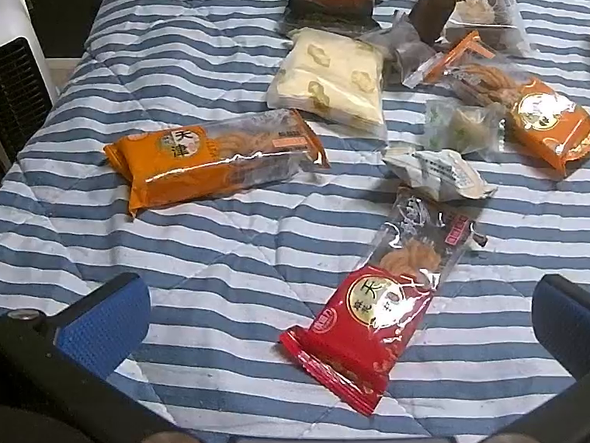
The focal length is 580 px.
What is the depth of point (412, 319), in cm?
29.3
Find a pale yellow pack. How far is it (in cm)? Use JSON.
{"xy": [331, 86], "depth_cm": 40.4}
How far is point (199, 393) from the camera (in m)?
0.268
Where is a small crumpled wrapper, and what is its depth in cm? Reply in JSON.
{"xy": [439, 171], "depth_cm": 33.7}
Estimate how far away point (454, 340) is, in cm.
30.8
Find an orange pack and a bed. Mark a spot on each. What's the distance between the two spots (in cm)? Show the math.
Orange pack: at (213, 162), depth ~ 34.5 cm
Bed: at (218, 11), depth ~ 49.2 cm
Offset across the image ~ 13.1 cm
Depth offset = 49.2 - 34.5 = 14.7 cm
Straight-line distance = sqrt(offset across the image**2 + depth offset**2) = sqrt(13.1**2 + 14.7**2) = 19.7 cm
